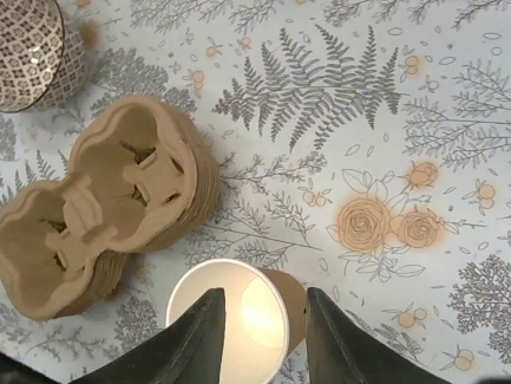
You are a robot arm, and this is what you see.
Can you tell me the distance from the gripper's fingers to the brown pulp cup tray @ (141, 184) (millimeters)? 266 millimetres
